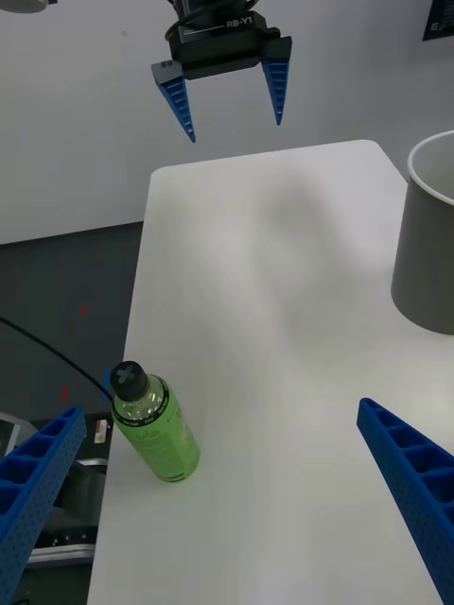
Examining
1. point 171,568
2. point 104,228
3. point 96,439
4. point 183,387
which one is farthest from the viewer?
point 104,228

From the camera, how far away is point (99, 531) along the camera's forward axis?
0.42m

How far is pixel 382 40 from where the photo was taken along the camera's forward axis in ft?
5.02

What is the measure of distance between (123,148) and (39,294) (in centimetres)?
81.0

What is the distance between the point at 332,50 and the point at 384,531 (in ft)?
5.79

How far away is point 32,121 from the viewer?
1.62m

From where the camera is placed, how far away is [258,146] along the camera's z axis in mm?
1821

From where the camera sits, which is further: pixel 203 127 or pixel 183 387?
pixel 203 127

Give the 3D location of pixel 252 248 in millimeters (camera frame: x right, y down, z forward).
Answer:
(56, -113, 739)

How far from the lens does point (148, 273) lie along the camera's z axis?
0.71 m

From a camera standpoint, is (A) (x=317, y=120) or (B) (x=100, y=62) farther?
(A) (x=317, y=120)

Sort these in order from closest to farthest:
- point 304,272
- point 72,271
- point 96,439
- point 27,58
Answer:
point 304,272, point 96,439, point 27,58, point 72,271

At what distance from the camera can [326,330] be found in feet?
1.92

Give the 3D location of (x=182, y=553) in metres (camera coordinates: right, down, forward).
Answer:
(-0.045, 0.270, 0.400)

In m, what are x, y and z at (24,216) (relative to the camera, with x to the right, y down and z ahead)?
(-1.064, -0.471, 1.966)

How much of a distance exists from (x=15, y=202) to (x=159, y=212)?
1.43 m

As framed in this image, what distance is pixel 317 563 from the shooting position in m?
0.39

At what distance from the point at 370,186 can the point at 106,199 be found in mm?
1488

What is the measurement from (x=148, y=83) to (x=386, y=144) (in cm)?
119.7

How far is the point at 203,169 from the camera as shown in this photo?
0.97 m

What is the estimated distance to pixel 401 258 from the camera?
1.790 ft

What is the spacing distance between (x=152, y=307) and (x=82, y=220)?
5.205ft
